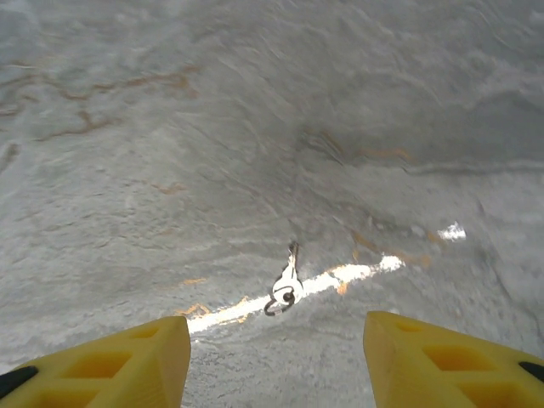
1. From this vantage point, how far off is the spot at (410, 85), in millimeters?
Close to 134 mm.
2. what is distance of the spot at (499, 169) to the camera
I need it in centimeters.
13.5 cm from the camera.
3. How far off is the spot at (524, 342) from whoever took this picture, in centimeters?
Approximately 14.7 cm.
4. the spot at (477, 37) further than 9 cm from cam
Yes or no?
yes
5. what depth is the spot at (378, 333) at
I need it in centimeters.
8.2 cm from the camera.
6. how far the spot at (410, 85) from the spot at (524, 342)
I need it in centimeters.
roughly 12.5 cm
